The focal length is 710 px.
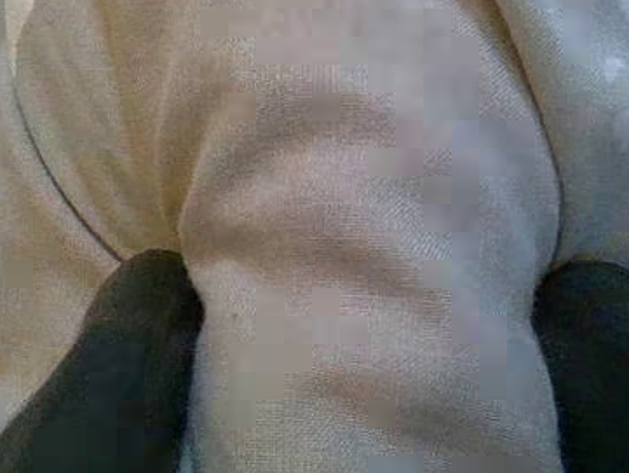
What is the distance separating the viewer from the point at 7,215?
122mm

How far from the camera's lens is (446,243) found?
0.227ft

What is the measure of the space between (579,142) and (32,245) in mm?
87

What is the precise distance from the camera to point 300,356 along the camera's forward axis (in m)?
0.067

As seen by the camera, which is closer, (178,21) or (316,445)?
(316,445)

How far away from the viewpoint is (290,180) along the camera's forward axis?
0.071 m

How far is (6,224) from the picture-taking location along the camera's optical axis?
0.123 metres

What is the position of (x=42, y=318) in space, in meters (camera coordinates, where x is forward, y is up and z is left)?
(0.117, -0.014, 0.045)

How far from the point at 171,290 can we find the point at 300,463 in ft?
0.090

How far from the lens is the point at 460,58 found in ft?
0.253

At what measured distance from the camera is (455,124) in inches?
2.91

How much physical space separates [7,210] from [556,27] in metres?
0.094

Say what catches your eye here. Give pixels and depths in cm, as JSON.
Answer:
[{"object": "pillow", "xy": [365, 329], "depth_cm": 6.6}]

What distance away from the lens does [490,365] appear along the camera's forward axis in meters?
0.066

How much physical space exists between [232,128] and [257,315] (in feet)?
0.066

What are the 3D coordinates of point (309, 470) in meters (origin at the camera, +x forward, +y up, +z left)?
(0.062, -0.021, 0.000)
